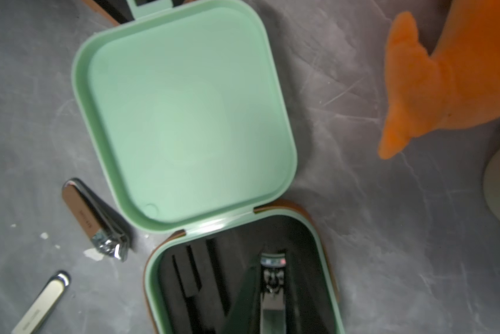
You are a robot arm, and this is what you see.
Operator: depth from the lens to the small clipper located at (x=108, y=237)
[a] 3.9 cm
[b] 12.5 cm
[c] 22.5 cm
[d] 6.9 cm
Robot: [b]
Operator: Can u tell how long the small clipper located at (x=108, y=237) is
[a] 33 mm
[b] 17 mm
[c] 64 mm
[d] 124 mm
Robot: [c]
